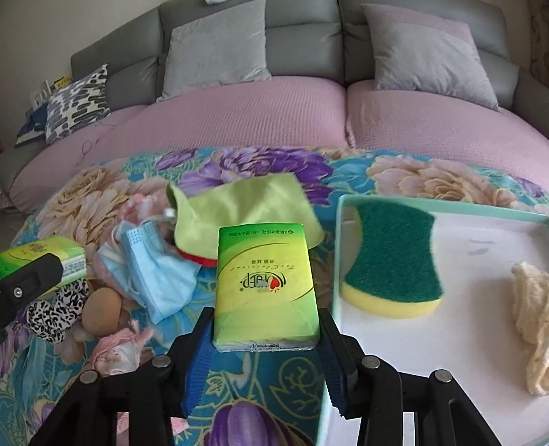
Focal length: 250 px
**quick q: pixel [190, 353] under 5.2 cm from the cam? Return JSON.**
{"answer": false}

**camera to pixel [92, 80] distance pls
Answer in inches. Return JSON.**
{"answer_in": 35}

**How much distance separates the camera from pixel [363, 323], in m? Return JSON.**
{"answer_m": 0.17}

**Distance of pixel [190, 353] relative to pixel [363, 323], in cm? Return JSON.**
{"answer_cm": 14}

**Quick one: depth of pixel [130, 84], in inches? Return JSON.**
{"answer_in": 37}

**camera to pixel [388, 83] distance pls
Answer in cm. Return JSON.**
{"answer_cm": 57}

